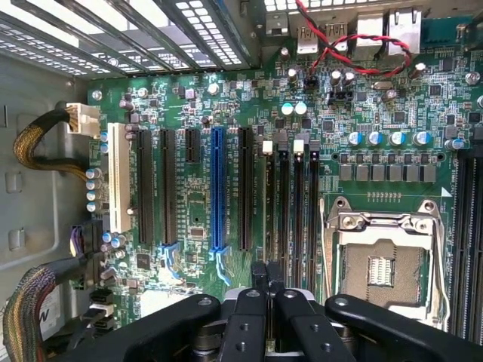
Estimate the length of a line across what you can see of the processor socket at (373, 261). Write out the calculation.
Actual span ~ 7.3 cm
Edges: (324, 260), (437, 264)
Span in the image = sqrt((437 - 324)**2 + (264 - 260)**2) = 113 px
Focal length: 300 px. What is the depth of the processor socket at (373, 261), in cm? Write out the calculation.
Depth = focal length * actual span / span in the image = 300 * 7.3 / 113 = 19.4 cm
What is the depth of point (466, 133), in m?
0.189
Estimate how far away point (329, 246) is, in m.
0.210
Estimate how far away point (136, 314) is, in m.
0.252
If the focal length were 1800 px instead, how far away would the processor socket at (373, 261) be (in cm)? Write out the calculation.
Depth = focal length * actual span / span in the image = 1800 * 7.3 / 113 = 116.3 cm
